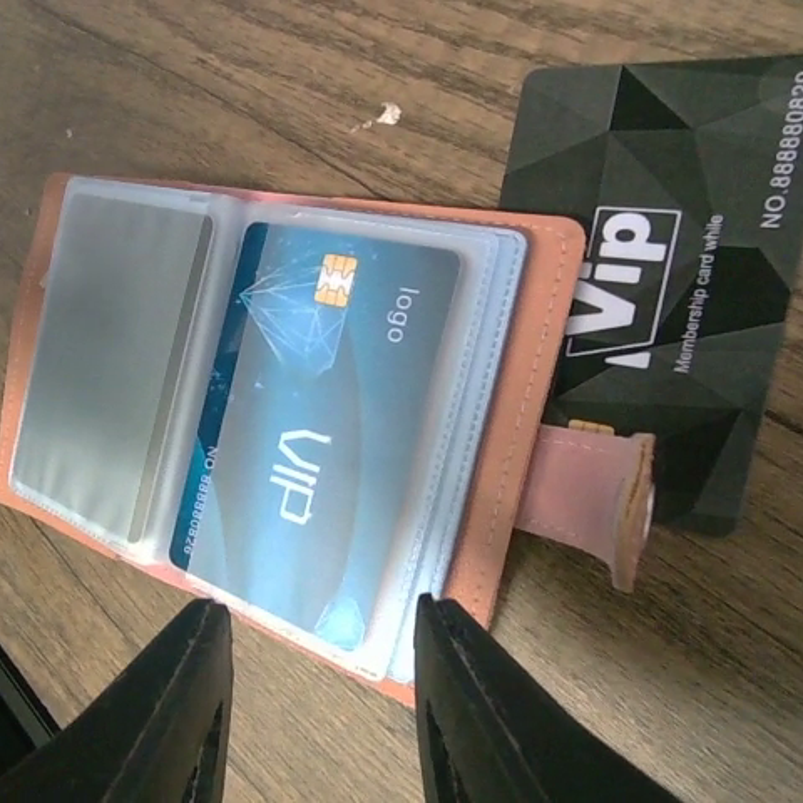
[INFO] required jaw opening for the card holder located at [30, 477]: 9.9 cm
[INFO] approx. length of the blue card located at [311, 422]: 8.5 cm
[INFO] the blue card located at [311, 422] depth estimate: 14.4 cm
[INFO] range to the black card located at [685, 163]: 12.0 cm
